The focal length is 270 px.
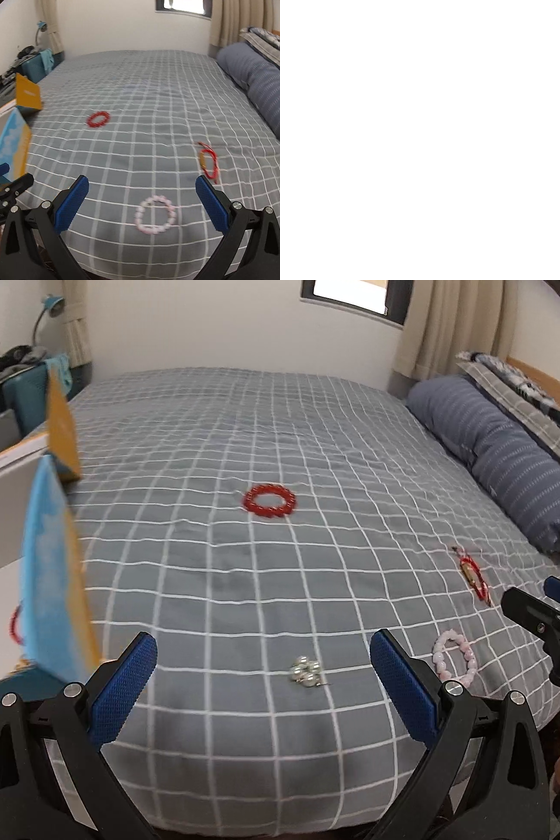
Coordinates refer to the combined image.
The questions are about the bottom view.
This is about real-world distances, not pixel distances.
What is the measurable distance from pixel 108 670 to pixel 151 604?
0.545 ft

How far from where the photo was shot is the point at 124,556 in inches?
10.03

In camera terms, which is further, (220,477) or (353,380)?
(353,380)

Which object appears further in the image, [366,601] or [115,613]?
[366,601]

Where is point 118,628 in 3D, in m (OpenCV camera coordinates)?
(-0.145, 0.061, 0.201)

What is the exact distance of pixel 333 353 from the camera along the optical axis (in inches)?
35.44

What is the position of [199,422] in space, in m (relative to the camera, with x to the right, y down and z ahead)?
(-0.199, -0.353, 0.587)

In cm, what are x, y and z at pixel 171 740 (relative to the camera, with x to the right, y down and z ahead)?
(-7.8, 13.5, 15.1)

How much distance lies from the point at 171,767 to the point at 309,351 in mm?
1325

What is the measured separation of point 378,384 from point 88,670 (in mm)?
1414

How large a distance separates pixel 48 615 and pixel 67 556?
105 mm

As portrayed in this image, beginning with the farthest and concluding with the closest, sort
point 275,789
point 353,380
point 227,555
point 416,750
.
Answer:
1. point 353,380
2. point 227,555
3. point 416,750
4. point 275,789

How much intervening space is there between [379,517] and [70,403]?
1.19 m

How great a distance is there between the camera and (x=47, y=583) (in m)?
0.12

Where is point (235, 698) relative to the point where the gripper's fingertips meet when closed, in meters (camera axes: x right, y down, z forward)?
(-0.024, 0.071, 0.054)

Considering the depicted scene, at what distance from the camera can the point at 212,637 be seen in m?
0.22

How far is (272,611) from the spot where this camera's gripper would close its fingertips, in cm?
11.6

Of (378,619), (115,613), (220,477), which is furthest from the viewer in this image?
(220,477)

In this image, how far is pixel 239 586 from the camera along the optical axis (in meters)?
0.26

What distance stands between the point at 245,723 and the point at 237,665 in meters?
0.05

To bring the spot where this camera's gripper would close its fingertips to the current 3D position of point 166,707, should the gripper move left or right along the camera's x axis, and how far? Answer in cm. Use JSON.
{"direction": "left", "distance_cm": 7.7}

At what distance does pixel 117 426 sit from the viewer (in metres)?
0.55

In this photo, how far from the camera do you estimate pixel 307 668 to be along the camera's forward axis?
0.21 metres

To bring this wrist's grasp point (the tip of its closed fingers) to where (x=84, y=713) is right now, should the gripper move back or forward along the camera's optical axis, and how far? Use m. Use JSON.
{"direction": "back", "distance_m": 0.077}

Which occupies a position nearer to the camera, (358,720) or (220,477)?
(358,720)

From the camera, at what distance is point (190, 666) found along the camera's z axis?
0.642 feet

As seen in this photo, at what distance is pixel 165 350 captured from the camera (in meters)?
0.81
